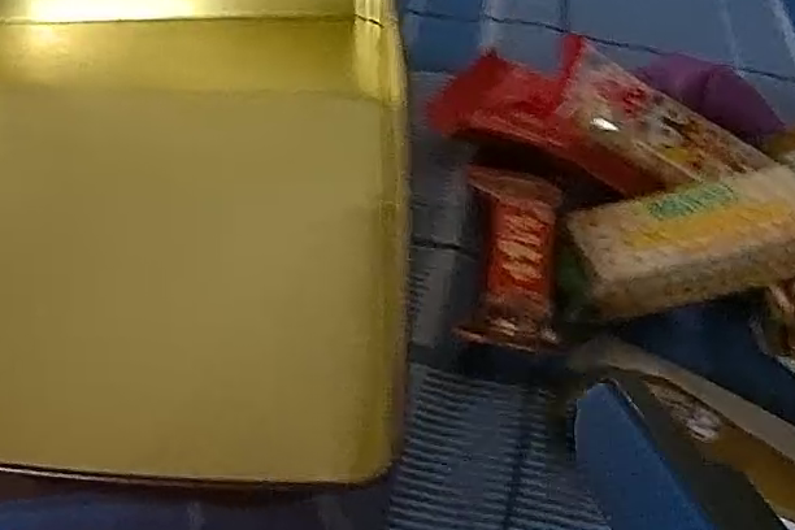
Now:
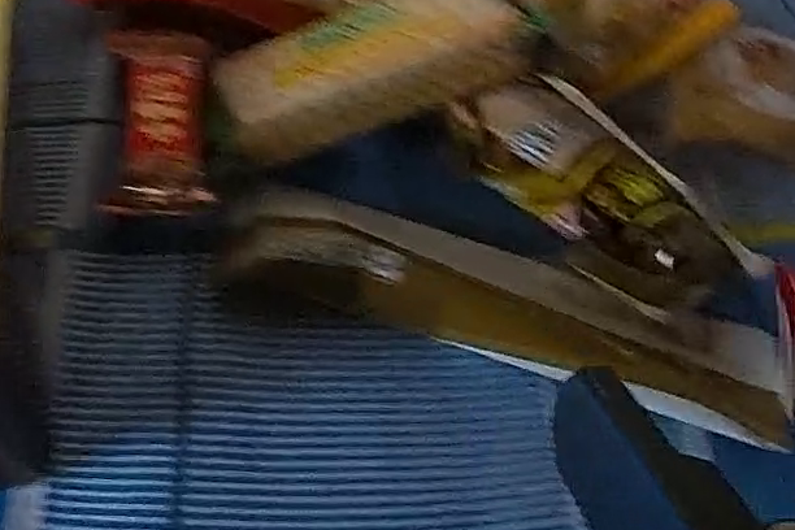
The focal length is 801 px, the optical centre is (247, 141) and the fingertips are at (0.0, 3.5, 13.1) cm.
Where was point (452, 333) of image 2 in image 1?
[755, 496]
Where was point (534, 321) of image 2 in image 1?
out of view
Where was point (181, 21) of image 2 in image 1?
[534, 166]
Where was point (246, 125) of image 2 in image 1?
[603, 281]
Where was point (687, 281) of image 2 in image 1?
out of view
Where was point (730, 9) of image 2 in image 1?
out of view
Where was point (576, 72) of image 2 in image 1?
out of view
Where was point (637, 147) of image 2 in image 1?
out of view
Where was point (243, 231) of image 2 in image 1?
[583, 376]
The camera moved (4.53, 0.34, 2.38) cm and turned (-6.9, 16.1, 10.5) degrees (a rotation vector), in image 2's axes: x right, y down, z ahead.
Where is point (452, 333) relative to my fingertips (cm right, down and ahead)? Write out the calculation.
Same point in image 1: (755, 496)
Lens distortion: too large to triangulate
Depth ≈ 20.0 cm
Right of the camera ≈ 5.4 cm
Down from the camera ≈ 5.0 cm
Offset = (right, down, depth) − fingertips = (5.4, 5.0, 20.0) − (0.0, 3.5, 13.1) = (5.4, 1.5, 6.9) cm
Is that point where the fingertips would close? no
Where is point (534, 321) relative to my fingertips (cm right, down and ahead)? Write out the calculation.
Same point in image 1: out of view, so can't triangulate
Depth ≈ 19.5 cm
Right of the camera ≈ 7.5 cm
Down from the camera ≈ 4.7 cm
Offset = (right, down, depth) − fingertips = (7.5, 4.7, 19.5) − (0.0, 3.5, 13.1) = (7.5, 1.2, 6.4) cm
Is that point where the fingertips would close? no
